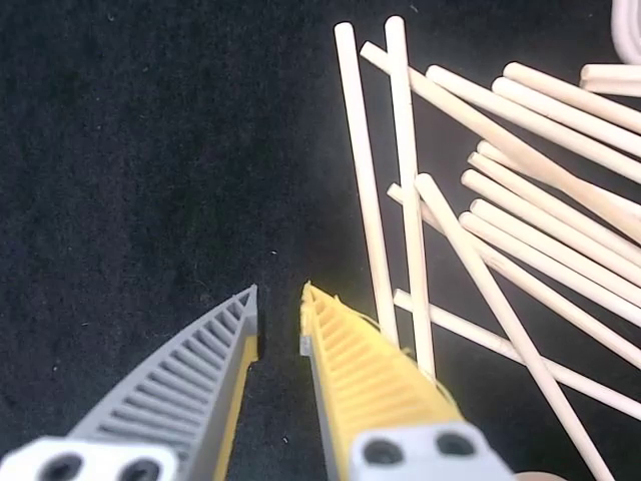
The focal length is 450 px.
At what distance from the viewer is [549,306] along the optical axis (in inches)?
6.14

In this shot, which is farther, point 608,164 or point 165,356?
point 608,164

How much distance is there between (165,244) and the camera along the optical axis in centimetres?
15.7

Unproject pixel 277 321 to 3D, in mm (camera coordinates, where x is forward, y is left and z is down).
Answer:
(160, 11, 31)

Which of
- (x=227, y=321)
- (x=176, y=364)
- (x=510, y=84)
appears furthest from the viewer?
(x=510, y=84)

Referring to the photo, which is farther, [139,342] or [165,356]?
[139,342]

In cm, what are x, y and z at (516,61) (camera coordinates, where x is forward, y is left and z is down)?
(14.6, -6.6, -5.5)

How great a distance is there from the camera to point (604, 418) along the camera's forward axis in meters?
0.160

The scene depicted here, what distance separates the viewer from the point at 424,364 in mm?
158

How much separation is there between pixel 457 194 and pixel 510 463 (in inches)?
3.87

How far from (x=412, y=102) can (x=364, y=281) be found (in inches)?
2.42

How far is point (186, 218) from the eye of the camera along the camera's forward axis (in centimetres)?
15.6

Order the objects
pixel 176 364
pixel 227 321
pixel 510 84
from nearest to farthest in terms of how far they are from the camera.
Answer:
pixel 176 364, pixel 227 321, pixel 510 84

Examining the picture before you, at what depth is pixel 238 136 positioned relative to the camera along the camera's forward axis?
0.152 m

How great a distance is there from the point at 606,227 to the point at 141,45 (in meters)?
0.164

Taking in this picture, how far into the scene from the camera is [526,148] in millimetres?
149

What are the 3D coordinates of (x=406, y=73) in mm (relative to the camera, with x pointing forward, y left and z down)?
(147, -31, -51)

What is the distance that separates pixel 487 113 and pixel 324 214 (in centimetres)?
6.2

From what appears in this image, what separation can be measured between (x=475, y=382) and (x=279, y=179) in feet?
0.322

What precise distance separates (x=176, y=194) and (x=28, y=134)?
0.053m

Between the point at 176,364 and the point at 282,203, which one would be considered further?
the point at 282,203

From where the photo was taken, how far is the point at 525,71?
145 mm

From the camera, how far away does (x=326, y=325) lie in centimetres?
11.9
